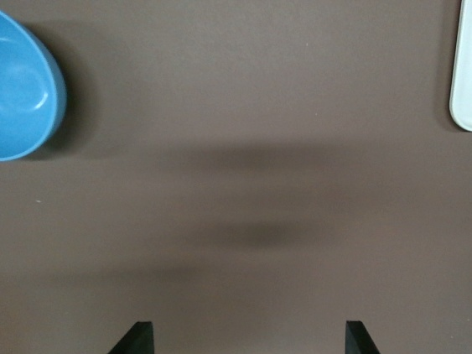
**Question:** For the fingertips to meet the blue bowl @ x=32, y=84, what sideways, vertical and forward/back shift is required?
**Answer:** Left 0.223 m, up 0.166 m, forward 0.165 m

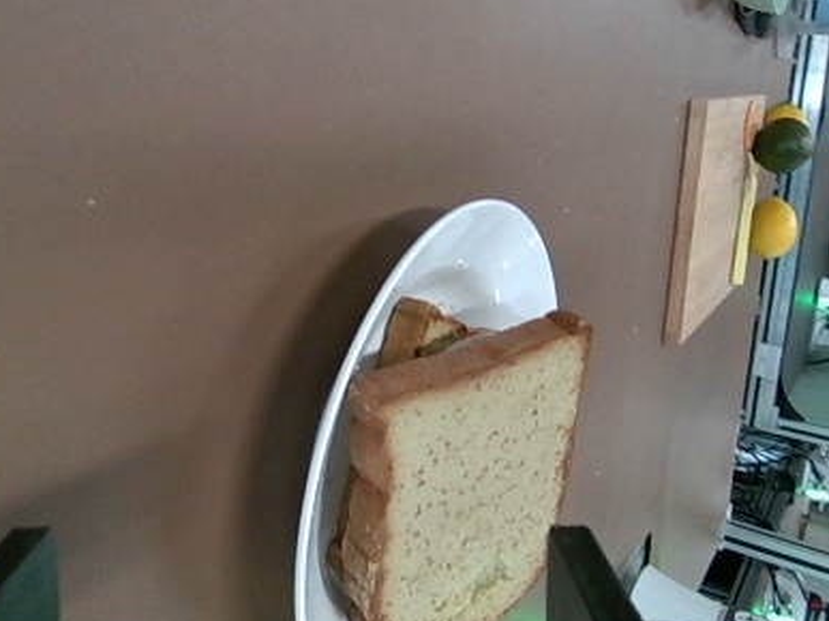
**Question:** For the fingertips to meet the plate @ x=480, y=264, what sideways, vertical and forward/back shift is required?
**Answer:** Right 0.067 m, up 0.028 m, forward 0.219 m

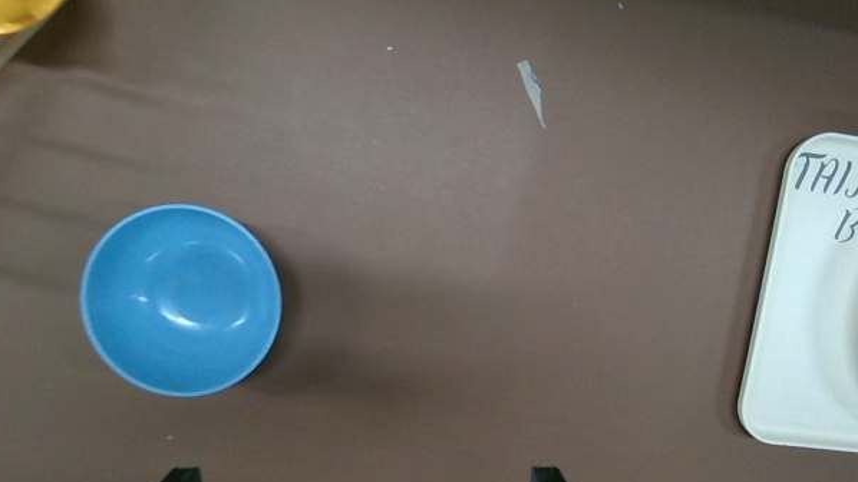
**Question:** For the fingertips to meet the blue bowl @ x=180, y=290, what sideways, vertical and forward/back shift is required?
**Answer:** Left 0.158 m, up 0.024 m, forward 0.254 m

